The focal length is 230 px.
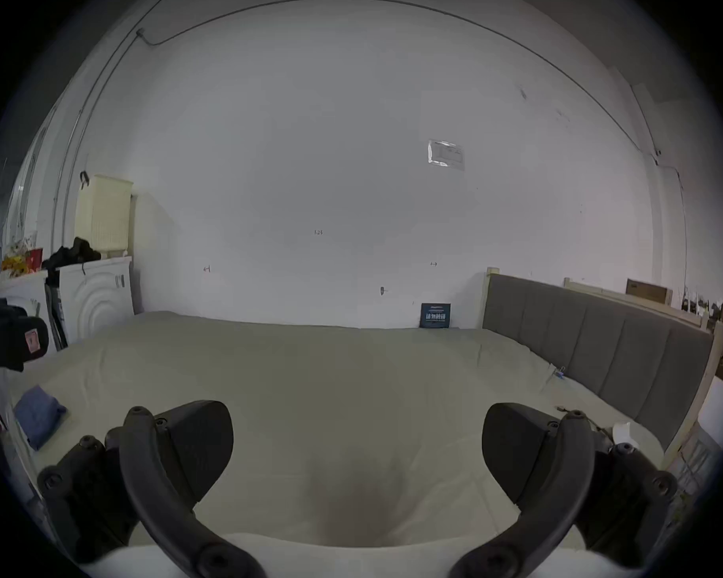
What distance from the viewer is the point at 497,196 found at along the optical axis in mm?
1110

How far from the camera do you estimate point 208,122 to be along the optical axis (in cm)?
90.5

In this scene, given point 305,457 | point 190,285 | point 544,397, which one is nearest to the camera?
point 305,457

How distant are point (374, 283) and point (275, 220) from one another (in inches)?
23.56

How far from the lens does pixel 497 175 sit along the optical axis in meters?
1.089

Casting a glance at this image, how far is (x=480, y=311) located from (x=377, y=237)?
725 millimetres

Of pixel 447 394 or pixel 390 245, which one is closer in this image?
pixel 447 394

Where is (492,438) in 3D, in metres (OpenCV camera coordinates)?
(0.057, 0.065, 0.073)

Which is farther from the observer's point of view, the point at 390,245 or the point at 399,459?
the point at 390,245

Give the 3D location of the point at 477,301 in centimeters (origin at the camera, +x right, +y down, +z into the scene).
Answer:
(67.3, 6.9, 119.8)

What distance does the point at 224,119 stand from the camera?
0.917m

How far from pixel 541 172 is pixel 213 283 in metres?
2.209

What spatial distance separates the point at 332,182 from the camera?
1.046 meters

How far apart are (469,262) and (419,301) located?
1.197ft

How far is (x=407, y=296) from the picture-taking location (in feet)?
3.822

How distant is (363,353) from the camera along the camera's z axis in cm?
79.5

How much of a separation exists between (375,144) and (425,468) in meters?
1.294

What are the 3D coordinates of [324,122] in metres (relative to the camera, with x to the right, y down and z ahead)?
(-0.194, -0.888, 0.982)

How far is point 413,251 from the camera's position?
113.2cm

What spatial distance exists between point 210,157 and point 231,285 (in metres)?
0.764

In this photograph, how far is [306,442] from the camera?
36.6cm

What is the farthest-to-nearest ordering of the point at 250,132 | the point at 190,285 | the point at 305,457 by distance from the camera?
the point at 190,285 → the point at 250,132 → the point at 305,457
